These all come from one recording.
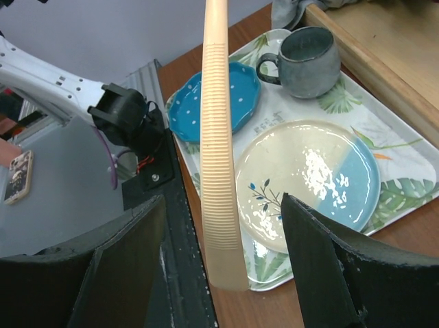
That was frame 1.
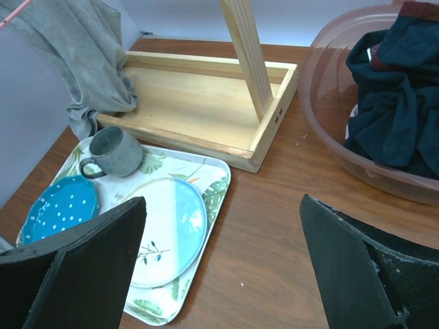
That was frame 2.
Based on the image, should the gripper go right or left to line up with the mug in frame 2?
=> left
